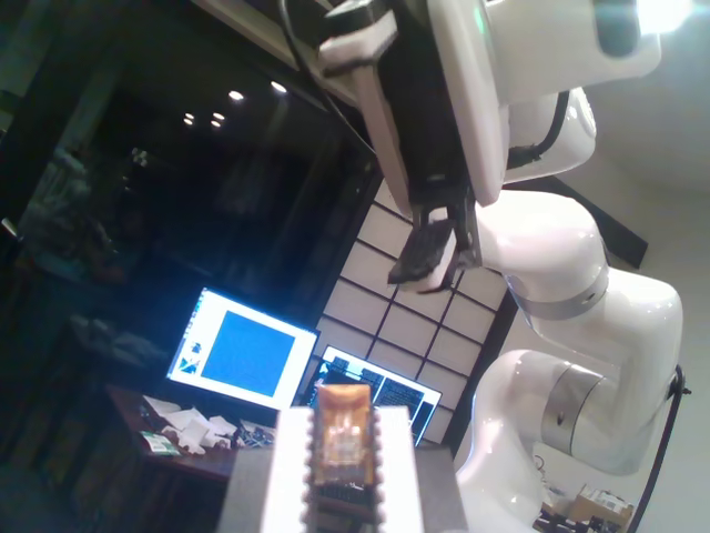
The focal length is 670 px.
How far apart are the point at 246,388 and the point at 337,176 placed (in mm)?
1188

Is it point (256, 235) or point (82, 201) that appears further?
point (256, 235)

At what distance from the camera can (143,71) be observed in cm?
261.4

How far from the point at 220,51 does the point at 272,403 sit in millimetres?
1444

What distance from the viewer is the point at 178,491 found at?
6.269ft

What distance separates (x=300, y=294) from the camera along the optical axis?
3003mm

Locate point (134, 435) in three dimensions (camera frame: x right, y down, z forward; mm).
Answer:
(-557, 413, 1715)

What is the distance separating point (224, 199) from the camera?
9.212ft

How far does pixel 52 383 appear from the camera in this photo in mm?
2396

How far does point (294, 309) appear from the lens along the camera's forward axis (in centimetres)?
298.1

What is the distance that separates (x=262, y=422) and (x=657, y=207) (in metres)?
2.401

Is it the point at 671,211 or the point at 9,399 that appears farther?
the point at 671,211

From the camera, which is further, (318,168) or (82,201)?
(318,168)

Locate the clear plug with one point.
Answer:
[341, 440]

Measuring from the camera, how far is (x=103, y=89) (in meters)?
2.541

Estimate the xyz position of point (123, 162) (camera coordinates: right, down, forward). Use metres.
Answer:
(-0.883, -0.413, 2.587)

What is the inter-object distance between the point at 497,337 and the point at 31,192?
216.3 cm

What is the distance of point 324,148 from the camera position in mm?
3036
